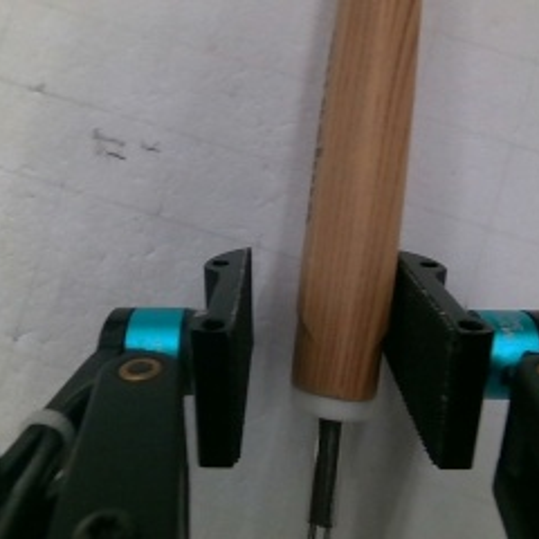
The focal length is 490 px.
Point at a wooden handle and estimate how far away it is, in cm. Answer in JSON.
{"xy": [349, 270], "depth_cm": 7.8}
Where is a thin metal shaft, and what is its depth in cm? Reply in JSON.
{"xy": [329, 441], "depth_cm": 8.1}
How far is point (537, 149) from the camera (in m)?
0.11
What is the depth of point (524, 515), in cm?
6.5
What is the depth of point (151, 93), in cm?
11.3
